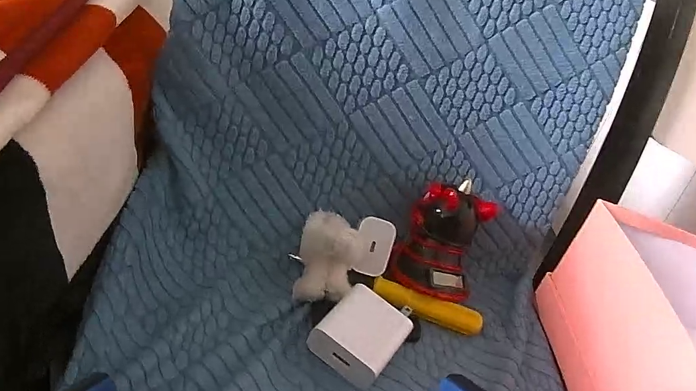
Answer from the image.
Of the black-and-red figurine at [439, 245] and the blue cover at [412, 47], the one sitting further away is the black-and-red figurine.
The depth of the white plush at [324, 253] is 14 inches.
